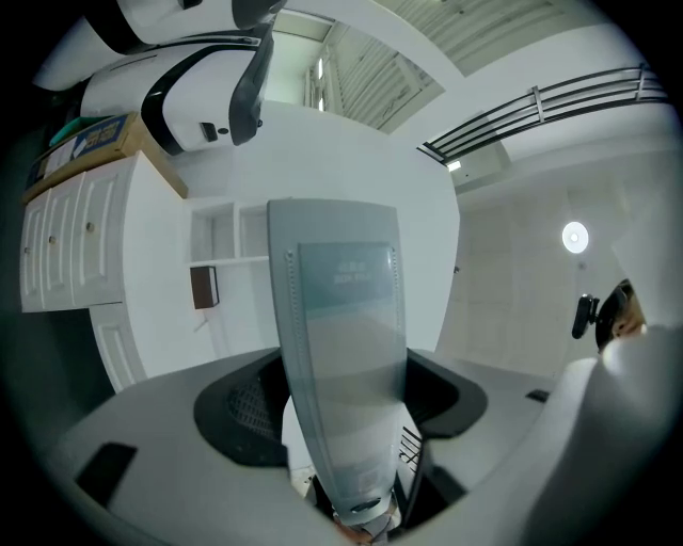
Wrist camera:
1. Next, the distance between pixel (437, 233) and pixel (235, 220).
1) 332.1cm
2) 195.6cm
2
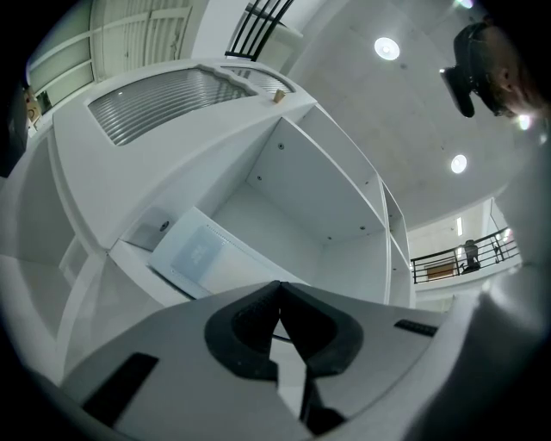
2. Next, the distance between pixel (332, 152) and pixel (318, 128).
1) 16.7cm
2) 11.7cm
2
